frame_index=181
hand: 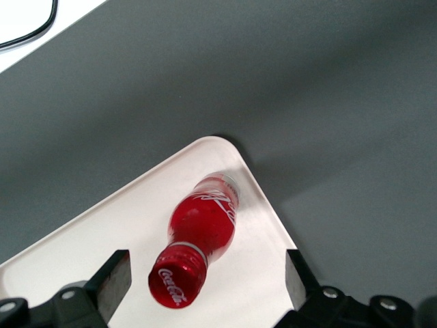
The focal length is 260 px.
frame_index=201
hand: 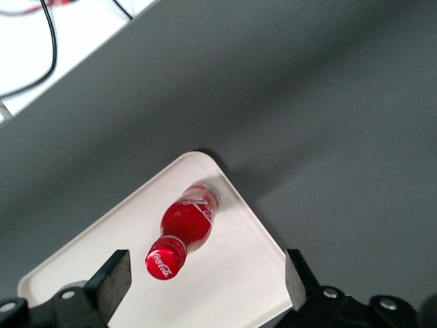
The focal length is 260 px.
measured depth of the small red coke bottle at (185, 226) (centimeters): 23.8
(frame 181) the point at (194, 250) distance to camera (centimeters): 14.3
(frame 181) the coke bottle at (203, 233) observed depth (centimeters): 17.0
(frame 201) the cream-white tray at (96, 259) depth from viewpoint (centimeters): 39.5
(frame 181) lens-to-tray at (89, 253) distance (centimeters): 33.0
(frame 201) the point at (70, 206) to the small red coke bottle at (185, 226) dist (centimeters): 24.5
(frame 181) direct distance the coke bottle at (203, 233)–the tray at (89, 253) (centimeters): 23.3
